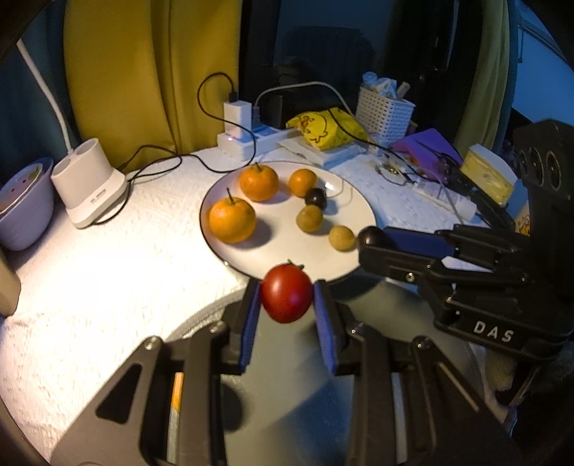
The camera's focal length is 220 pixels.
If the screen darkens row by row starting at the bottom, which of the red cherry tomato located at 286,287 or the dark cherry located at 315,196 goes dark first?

the red cherry tomato

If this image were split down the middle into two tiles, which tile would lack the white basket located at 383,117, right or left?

left

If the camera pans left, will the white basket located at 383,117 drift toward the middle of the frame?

no

